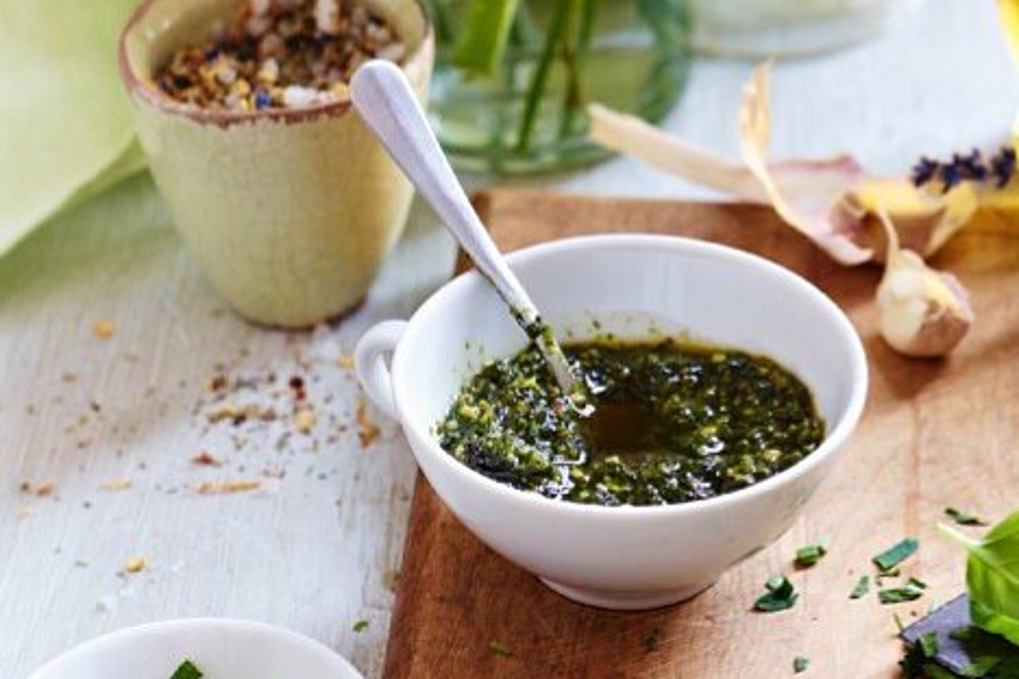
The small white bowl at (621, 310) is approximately 115 millimetres in width.
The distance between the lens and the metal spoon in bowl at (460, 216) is 968 millimetres.
